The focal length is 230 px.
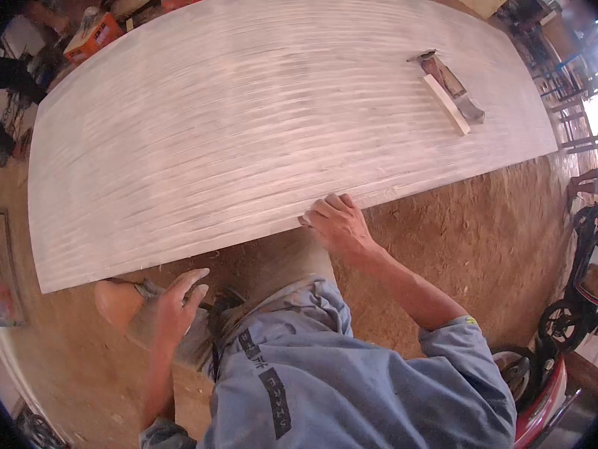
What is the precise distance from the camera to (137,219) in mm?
396

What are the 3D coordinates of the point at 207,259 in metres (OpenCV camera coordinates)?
(-0.305, 0.117, 0.719)

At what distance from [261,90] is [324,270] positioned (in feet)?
1.422

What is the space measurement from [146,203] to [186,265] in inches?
15.01

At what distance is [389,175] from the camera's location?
17.55 inches

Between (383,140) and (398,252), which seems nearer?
(383,140)

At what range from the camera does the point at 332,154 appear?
436 millimetres

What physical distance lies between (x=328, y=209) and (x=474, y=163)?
460 mm

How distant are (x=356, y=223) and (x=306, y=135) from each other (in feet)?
0.665

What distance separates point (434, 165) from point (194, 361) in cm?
71.0

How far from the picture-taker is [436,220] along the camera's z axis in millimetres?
803

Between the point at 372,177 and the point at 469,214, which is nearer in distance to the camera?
the point at 372,177

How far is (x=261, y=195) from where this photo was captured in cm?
42.9

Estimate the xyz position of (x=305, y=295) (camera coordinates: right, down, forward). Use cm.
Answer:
(1.3, 14.9, 46.6)

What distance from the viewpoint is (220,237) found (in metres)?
0.424

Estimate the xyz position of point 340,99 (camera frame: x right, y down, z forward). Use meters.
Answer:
(0.090, -0.271, 0.439)

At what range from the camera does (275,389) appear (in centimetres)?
25.1

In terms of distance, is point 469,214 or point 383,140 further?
point 469,214

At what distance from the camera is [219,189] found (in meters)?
0.420

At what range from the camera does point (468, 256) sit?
0.834m

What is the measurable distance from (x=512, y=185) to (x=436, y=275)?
2.574ft
